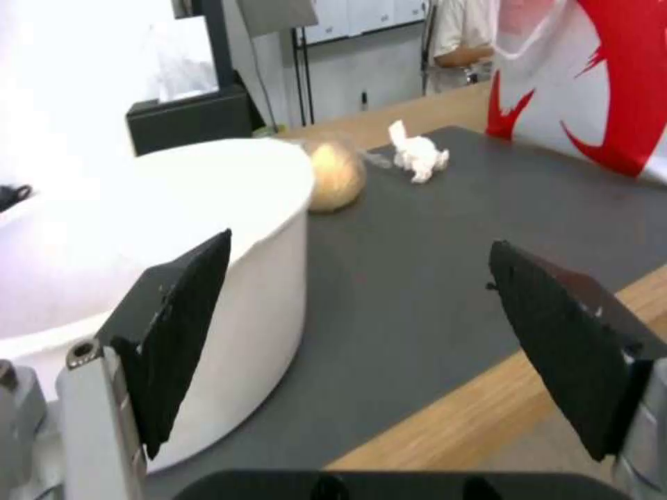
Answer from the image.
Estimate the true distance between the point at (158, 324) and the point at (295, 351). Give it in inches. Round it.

Roughly 6 inches in a straight line.

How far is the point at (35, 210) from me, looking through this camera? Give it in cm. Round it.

Close to 25 centimeters.

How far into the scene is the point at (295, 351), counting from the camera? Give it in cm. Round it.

I'd estimate 24 centimeters.

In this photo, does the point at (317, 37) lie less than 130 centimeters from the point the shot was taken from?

nope

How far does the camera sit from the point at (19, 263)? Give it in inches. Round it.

The point at (19, 263) sits about 9 inches away.

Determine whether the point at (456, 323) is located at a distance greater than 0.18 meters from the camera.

yep

